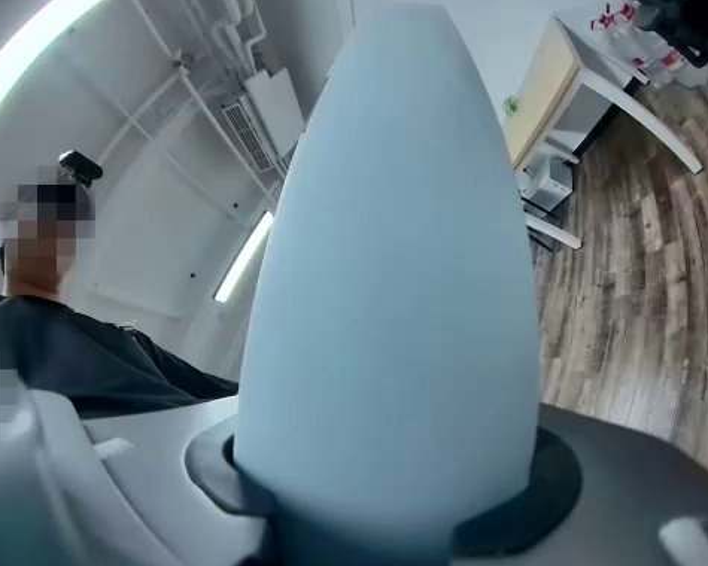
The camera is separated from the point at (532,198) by 188.0 centimeters.
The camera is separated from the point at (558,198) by 167.0 centimeters.
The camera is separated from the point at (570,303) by 122.6 centimeters.
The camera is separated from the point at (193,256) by 286.8 centimeters.
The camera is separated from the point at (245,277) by 391.0 centimeters.
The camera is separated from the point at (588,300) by 104.3 centimeters.
